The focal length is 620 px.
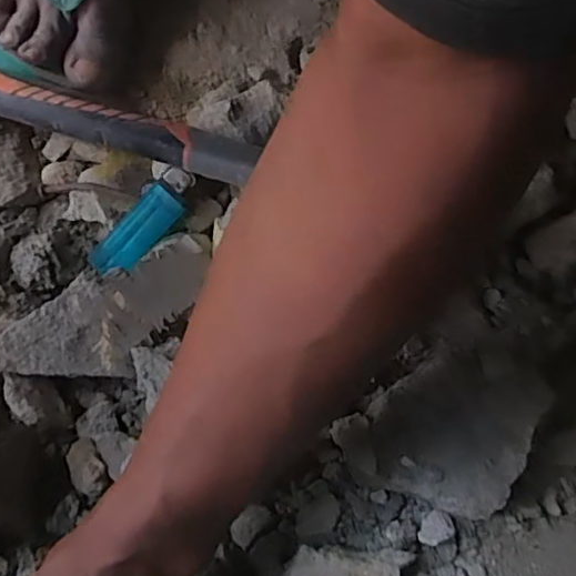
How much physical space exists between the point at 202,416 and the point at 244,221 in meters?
0.072

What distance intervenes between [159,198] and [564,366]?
0.849 feet

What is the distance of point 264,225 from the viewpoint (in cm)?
21.3

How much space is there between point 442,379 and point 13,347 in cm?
23.7

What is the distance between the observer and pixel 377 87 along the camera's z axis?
172 millimetres

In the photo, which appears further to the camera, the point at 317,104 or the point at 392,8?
the point at 317,104

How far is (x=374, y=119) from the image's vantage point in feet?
0.571

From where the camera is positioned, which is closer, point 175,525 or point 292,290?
point 292,290

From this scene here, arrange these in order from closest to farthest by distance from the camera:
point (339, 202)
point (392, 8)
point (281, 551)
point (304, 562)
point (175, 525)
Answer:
point (392, 8) → point (339, 202) → point (175, 525) → point (304, 562) → point (281, 551)

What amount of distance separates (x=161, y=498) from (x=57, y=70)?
294 millimetres

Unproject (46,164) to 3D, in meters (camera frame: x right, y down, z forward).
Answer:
(-0.159, -0.082, 0.423)

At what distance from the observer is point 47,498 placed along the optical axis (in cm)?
38.1

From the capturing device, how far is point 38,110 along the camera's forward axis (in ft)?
1.246

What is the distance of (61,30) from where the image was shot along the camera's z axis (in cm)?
41.1

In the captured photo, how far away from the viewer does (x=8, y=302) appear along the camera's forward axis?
15.30 inches

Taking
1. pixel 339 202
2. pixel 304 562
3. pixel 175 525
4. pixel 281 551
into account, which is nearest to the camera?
pixel 339 202

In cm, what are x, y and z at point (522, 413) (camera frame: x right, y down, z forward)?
(12.0, 6.4, 31.1)

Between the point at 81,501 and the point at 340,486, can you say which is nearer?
the point at 340,486

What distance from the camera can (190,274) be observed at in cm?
37.2

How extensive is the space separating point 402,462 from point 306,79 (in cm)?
20.5

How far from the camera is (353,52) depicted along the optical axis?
17.5 cm

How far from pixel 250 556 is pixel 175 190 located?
21.5cm

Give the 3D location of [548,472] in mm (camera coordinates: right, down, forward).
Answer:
(141, 99, 329)
